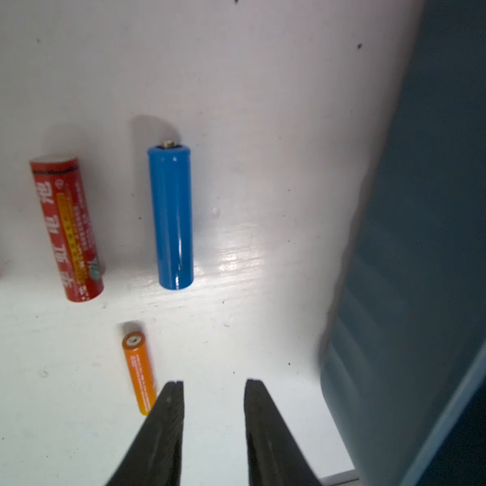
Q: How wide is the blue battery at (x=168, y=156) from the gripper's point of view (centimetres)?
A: Around 1.3 centimetres
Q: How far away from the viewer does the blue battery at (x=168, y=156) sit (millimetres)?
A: Around 83 millimetres
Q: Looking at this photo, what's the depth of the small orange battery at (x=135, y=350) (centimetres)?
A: Around 11.7 centimetres
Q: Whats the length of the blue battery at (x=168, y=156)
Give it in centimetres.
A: Around 4.9 centimetres
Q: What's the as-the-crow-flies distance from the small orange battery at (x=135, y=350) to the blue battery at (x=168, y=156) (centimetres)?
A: Around 7.9 centimetres
